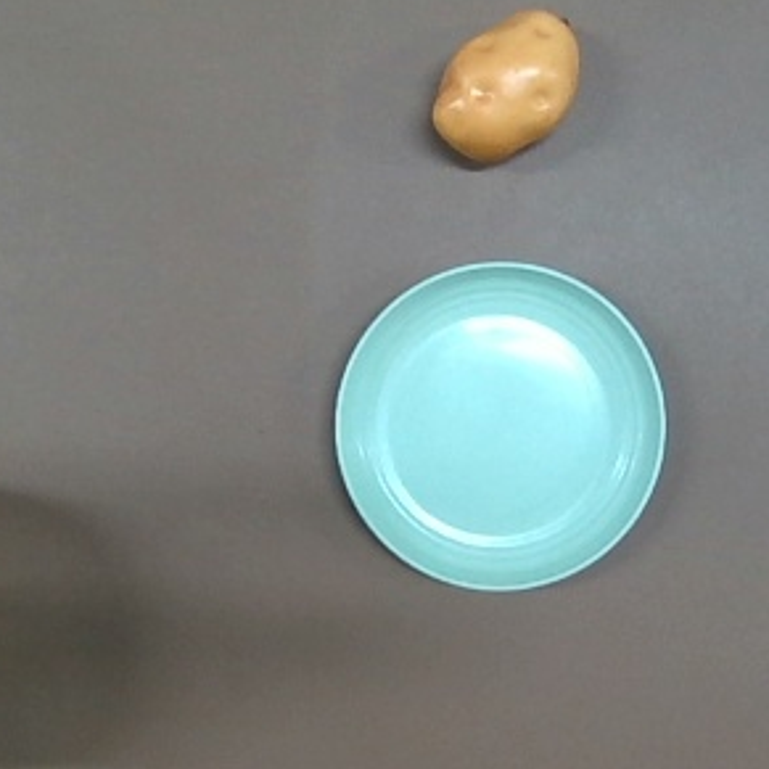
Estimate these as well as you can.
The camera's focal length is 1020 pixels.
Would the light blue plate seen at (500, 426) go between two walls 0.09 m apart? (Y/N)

N

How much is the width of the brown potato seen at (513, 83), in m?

Measured across, the brown potato seen at (513, 83) comes to 0.089 m.

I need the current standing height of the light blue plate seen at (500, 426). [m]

In this pose, the height of the light blue plate seen at (500, 426) is 0.021 m.

